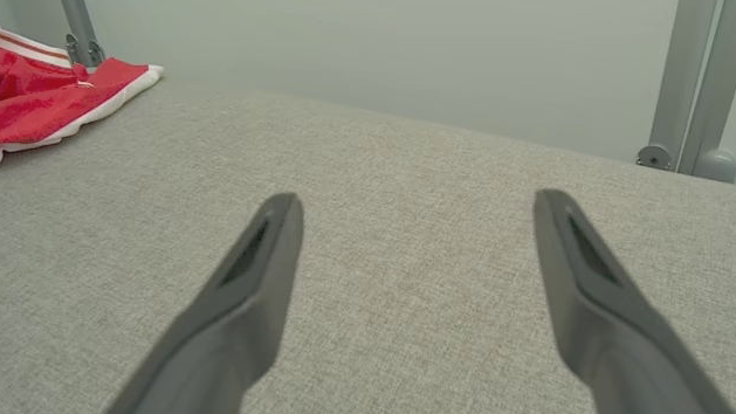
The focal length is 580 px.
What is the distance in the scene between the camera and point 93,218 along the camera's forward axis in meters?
0.349

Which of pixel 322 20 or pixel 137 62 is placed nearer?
pixel 322 20

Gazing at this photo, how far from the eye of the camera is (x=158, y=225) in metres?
0.336

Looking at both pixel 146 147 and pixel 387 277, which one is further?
pixel 146 147

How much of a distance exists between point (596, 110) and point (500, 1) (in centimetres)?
17.0

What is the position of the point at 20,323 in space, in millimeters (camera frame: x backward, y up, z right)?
(-283, -55, -165)

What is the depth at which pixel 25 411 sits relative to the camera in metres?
0.244

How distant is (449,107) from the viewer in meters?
0.756

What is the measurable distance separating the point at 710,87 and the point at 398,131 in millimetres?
382

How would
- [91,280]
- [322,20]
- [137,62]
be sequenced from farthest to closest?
[137,62] → [322,20] → [91,280]

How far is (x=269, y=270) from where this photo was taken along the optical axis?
88 mm

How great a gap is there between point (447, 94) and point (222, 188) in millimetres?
450

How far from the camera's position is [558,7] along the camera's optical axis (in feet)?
2.021

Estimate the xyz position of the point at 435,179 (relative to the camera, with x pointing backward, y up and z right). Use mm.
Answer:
(-364, 17, 43)

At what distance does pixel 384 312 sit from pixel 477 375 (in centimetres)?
5.2

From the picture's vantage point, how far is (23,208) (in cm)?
36.5

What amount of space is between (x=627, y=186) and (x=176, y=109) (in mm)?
355

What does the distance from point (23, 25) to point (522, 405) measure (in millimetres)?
1086

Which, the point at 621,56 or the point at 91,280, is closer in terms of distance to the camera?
the point at 91,280

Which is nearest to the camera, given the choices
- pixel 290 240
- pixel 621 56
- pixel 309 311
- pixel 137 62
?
pixel 290 240

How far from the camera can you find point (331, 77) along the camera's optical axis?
2.734ft

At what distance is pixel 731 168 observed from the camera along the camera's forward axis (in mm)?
622

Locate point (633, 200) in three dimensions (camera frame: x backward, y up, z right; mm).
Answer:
(-341, 4, 161)
